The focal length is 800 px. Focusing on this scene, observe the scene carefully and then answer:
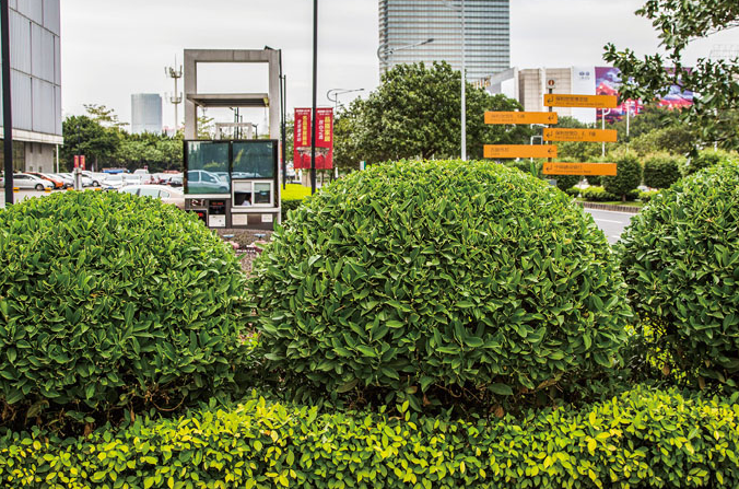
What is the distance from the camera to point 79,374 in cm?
317

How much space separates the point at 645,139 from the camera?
227 ft

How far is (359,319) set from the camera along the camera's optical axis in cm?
333

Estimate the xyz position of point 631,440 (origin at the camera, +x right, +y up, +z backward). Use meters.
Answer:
(1.10, -0.82, -3.38)

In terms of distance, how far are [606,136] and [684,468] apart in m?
17.3

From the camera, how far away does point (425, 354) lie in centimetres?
329

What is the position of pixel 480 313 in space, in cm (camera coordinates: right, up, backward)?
(45, -28, -323)

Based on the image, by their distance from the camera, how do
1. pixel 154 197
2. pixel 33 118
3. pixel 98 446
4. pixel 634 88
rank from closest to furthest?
pixel 98 446
pixel 154 197
pixel 634 88
pixel 33 118

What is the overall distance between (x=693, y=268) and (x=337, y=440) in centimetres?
181

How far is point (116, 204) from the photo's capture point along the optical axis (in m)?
3.73

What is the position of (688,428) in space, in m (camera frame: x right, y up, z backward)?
(1.35, -0.78, -3.41)

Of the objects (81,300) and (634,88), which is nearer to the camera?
(81,300)

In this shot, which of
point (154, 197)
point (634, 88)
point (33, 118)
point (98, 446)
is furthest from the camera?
point (33, 118)

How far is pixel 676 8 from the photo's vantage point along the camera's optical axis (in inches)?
257

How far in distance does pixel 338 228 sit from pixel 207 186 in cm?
1461

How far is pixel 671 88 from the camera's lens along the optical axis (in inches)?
273

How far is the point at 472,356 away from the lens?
325 cm

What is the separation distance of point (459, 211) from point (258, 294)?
3.33 ft

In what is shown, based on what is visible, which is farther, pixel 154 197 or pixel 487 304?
pixel 154 197

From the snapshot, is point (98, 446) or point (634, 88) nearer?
point (98, 446)

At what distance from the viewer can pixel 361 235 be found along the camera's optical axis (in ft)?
11.2

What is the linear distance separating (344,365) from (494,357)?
0.62 metres

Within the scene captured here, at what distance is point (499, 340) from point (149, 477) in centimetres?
145
